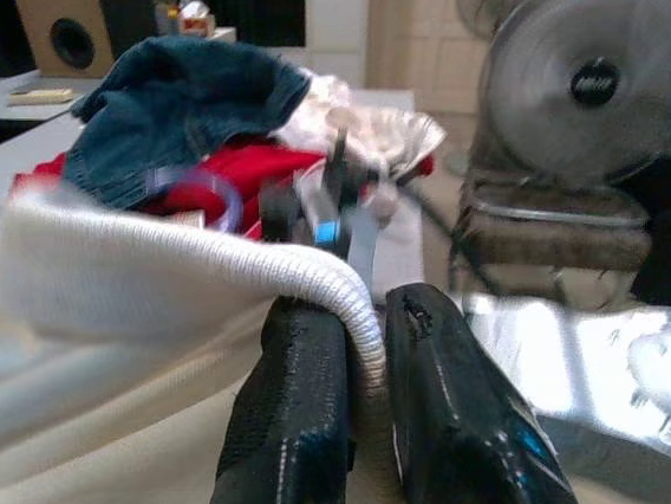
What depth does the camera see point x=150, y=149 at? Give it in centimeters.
49.9 cm.
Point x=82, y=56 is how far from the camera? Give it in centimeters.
107.8 cm.
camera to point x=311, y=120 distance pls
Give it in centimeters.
59.5 cm.
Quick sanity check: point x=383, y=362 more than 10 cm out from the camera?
No.
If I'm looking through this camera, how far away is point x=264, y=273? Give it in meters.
0.081 m.
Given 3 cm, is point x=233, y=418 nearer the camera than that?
No.
